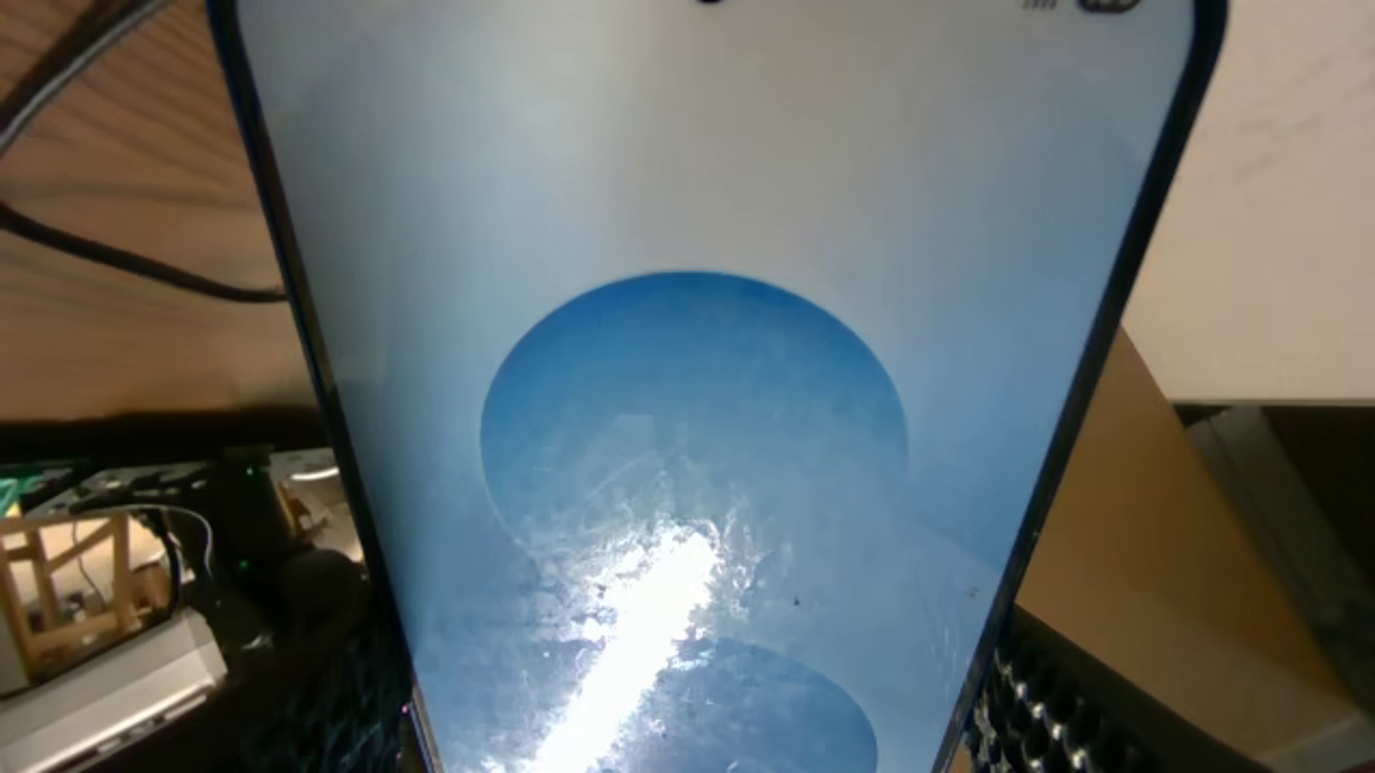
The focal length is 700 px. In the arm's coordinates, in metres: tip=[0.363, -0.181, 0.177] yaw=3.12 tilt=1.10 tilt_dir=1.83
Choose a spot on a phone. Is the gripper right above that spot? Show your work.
Phone: at (714, 245)
Going straight down, the gripper lands at: (686, 634)
Gap right in the picture: about 0.023 m
Gap up in the picture: about 0.036 m
Picture right, in the arm's axes = (cos(yaw), sin(yaw)) = (cos(3.12), sin(3.12)) = (-1.000, 0.022)
Picture up, in the arm's axes = (-sin(yaw), cos(yaw)) = (-0.022, -1.000)
Move = gap right * picture right + gap up * picture up = 0.023 * (-1.000, 0.022) + 0.036 * (-0.022, -1.000) = (-0.024, -0.035) m
Goal = tip + move = (0.363, -0.181) + (-0.024, -0.035) = (0.339, -0.216) m
Length of the move = sqrt((-0.024)^2 + (-0.035)^2) = 0.042 m
Lined up (within 0.02 m)? 0.042 >= 0.02, so no
